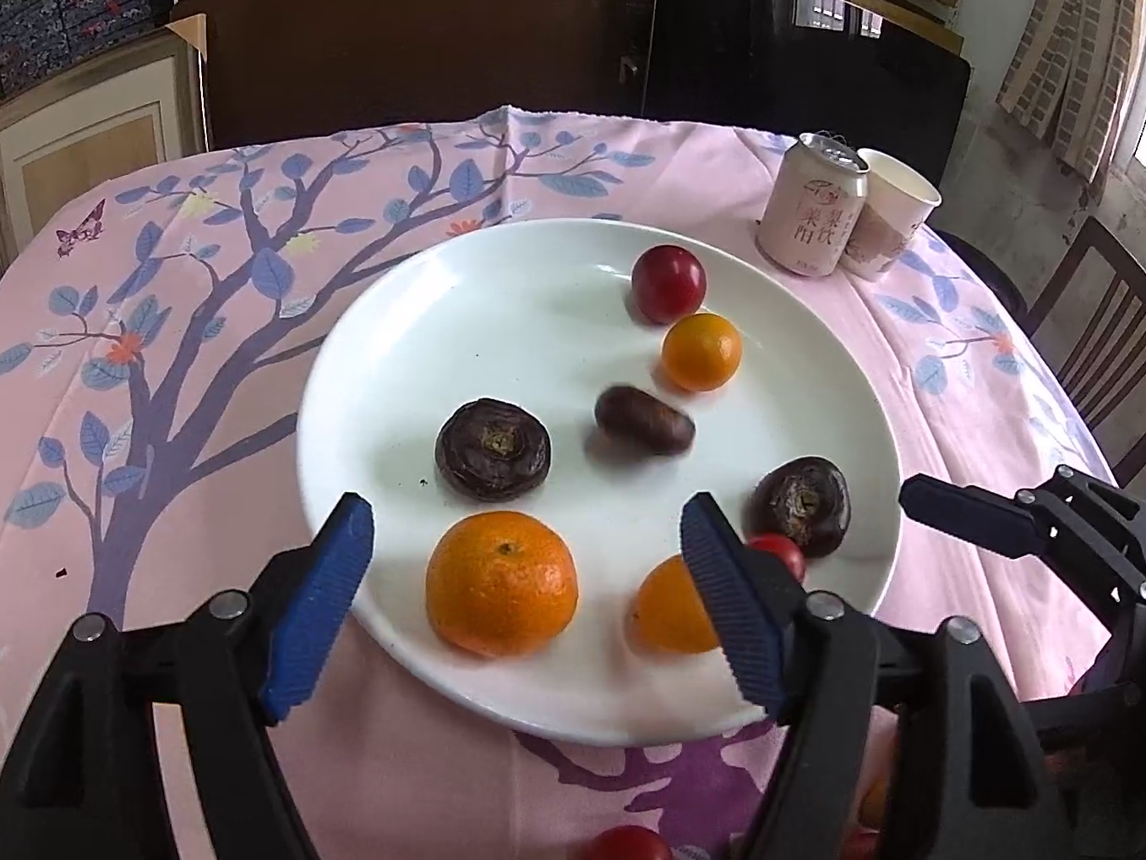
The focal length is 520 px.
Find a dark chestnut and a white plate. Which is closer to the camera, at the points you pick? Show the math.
Dark chestnut: at (493, 448), depth ≈ 18.7 cm
White plate: at (516, 314), depth ≈ 26.4 cm
Compare the depths: 18.7 < 26.4
Closer: dark chestnut
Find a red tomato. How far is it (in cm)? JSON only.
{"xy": [667, 272], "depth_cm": 24.9}
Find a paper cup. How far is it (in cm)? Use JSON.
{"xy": [902, 200], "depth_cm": 27.2}
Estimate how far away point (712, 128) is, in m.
0.472
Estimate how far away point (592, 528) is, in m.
0.192
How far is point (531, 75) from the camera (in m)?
0.897
